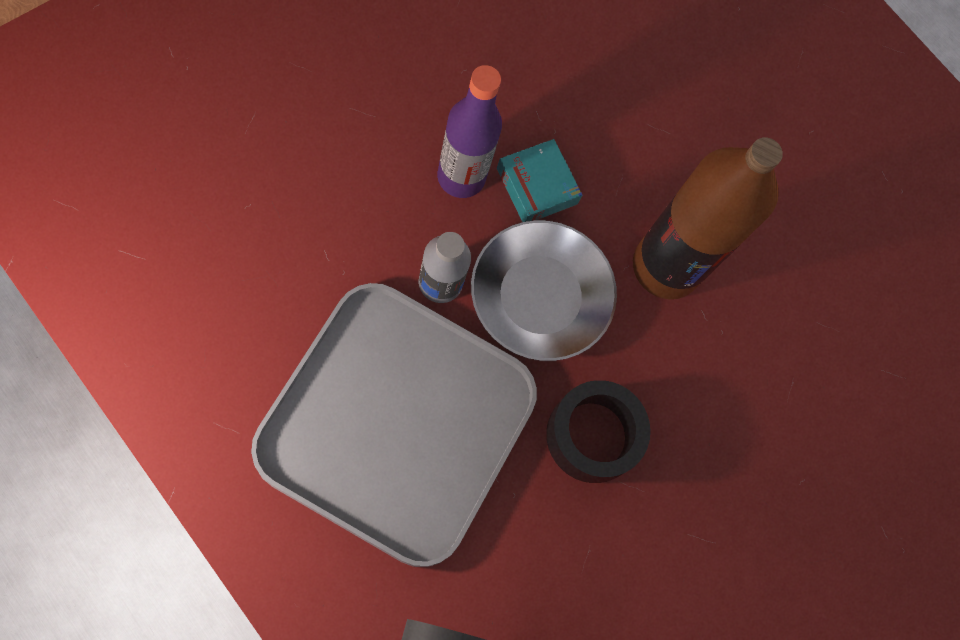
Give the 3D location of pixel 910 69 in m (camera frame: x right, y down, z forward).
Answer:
(0.582, -0.339, 1.375)

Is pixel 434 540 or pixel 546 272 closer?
pixel 434 540

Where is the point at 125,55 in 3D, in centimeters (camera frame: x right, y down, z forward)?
(-43.1, -32.2, 123.7)

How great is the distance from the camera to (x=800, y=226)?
128.4 centimetres

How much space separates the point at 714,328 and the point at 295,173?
1.765 ft

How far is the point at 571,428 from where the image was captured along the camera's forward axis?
1.17 m

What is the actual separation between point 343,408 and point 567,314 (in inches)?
11.24

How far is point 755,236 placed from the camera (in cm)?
127.2

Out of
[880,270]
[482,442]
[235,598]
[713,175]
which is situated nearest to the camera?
[713,175]

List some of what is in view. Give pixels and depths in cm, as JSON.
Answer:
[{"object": "box", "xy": [539, 181], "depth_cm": 122.4}]

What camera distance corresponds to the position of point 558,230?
1.22 metres

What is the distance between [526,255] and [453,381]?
0.18 m

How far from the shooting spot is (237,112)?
1.23 m

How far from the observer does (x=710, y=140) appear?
4.279ft

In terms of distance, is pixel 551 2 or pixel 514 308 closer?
pixel 514 308

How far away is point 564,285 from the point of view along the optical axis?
121.7 cm

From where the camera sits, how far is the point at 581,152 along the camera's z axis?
1276 millimetres

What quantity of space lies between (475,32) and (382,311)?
0.40 meters
